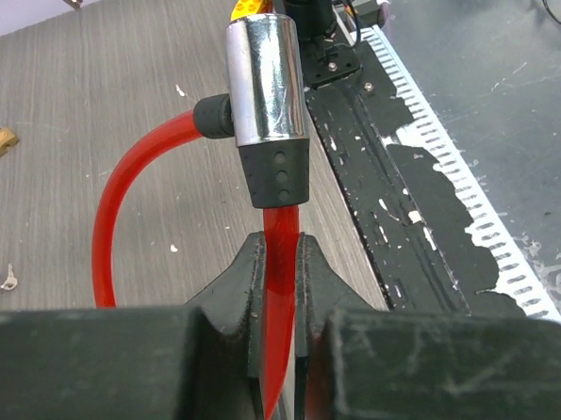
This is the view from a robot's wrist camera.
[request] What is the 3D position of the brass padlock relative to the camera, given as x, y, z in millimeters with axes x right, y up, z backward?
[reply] (-395, 77, -562)
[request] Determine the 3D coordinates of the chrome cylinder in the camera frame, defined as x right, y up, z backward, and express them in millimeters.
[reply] (-6, 37, -125)
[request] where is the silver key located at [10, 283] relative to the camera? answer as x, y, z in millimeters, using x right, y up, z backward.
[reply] (-314, -101, -460)
